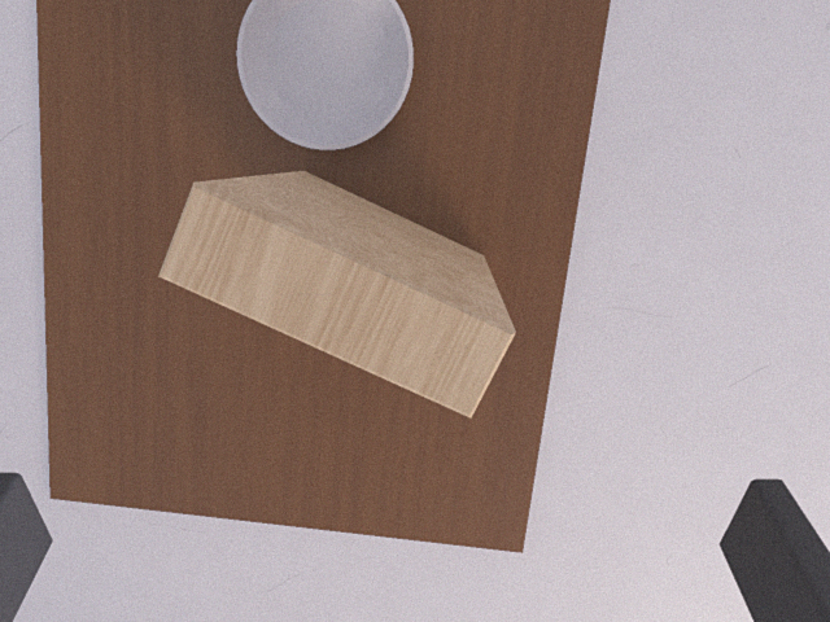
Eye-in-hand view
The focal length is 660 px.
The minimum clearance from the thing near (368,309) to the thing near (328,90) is 9 millimeters.
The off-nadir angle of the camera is 13 degrees.
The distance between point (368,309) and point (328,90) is 131 millimeters.
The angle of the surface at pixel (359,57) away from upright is 90 degrees.
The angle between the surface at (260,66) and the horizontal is 45 degrees.
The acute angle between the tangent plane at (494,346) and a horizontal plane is 0 degrees.
